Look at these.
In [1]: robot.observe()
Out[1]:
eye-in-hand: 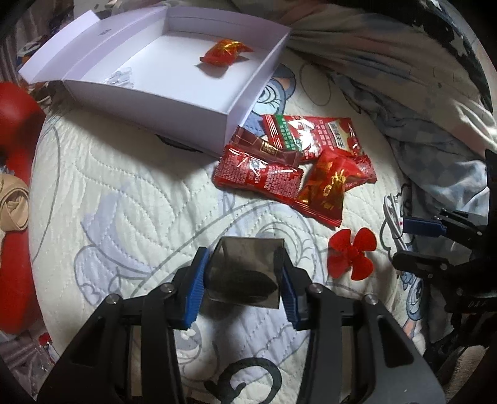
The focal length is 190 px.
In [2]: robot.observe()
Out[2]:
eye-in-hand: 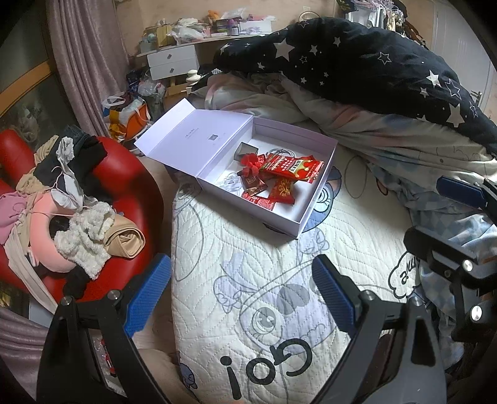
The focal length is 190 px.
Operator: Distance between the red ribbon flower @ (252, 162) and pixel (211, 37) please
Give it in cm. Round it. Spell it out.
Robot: One hundred forty centimetres
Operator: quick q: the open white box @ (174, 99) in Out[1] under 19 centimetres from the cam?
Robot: Yes
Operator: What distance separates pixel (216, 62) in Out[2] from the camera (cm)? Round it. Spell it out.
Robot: Fifty-five centimetres
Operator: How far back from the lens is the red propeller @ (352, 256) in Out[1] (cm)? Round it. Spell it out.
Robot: Fourteen centimetres
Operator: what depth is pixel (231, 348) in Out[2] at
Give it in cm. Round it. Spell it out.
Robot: Twenty-three centimetres
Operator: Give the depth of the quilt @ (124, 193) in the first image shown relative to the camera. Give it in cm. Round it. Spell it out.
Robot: Fourteen centimetres
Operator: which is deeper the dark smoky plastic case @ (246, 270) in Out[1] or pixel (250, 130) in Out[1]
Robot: Pixel (250, 130) in Out[1]
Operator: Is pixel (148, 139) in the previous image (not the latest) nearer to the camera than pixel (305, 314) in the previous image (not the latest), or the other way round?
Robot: Pixel (305, 314) in the previous image (not the latest)
